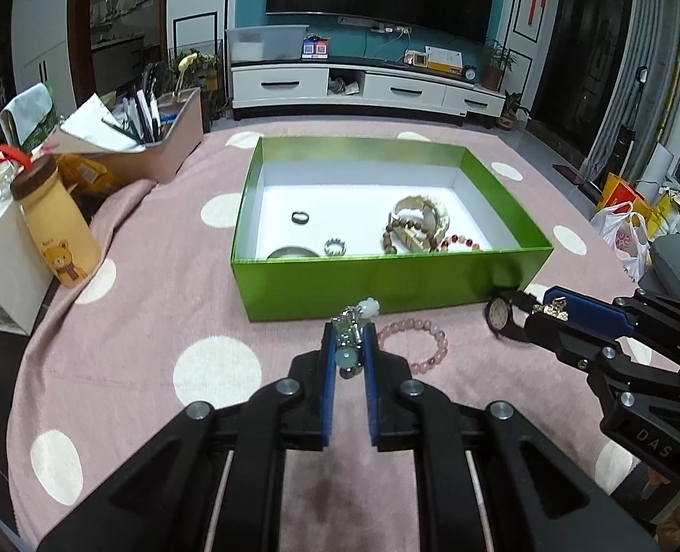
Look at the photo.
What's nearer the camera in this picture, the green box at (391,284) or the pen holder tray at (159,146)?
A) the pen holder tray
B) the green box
B) the green box
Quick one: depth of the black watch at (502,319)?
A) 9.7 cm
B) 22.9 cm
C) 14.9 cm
B) 22.9 cm
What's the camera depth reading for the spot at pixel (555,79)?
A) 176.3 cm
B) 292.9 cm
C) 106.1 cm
A) 176.3 cm
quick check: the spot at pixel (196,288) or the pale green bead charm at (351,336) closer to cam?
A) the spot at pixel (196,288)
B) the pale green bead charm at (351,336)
B) the pale green bead charm at (351,336)
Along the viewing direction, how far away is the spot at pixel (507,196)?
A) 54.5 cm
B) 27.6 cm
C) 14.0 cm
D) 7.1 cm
B) 27.6 cm
